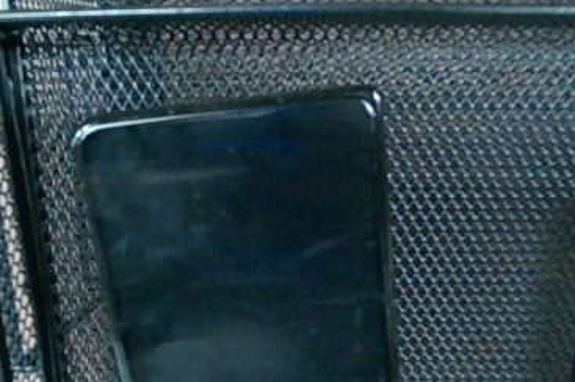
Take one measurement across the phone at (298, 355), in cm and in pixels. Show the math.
Actual size ≈ 6.9 cm
Edge pixels: (124, 370), (394, 347)
Apparent size = √((394 − 124)² + (370 − 347)²) = 271 px
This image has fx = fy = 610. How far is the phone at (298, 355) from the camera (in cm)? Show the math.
Depth = focal length × actual size / apparent size = 610 × 6.9 / 271 = 15.5 cm
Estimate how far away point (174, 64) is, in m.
0.17
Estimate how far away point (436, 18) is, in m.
0.12
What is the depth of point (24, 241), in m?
0.15
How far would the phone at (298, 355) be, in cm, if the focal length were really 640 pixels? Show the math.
Depth = focal length × actual size / apparent size = 640 × 6.9 / 271 = 16.3 cm
